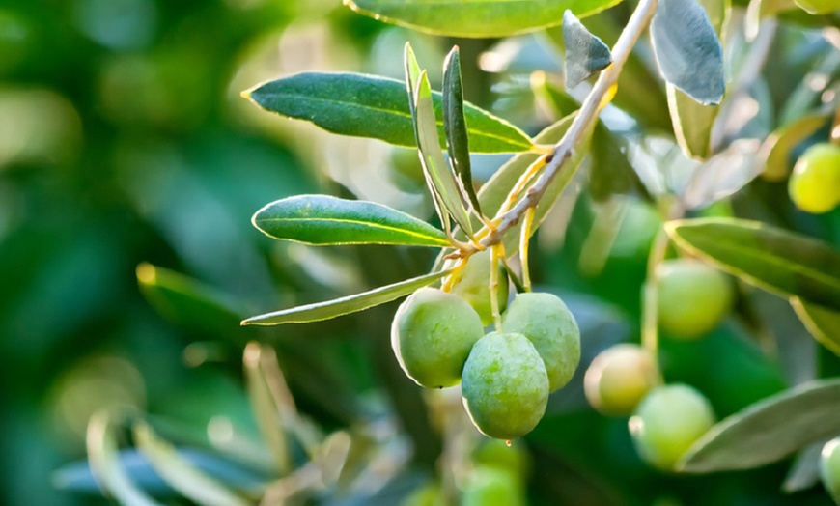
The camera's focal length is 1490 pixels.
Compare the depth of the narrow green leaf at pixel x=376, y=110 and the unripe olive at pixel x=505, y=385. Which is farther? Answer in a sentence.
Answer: Of the narrow green leaf at pixel x=376, y=110 and the unripe olive at pixel x=505, y=385, the one sitting further away is the narrow green leaf.
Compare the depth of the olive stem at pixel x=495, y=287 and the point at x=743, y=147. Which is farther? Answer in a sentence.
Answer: Of the olive stem at pixel x=495, y=287 and the point at x=743, y=147, the one sitting further away is the point at x=743, y=147.
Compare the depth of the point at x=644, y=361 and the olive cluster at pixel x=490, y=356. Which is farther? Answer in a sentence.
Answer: Of the point at x=644, y=361 and the olive cluster at pixel x=490, y=356, the one sitting further away is the point at x=644, y=361.
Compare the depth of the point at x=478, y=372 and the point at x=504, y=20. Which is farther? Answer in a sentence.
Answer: Of the point at x=478, y=372 and the point at x=504, y=20, the one sitting further away is the point at x=504, y=20.
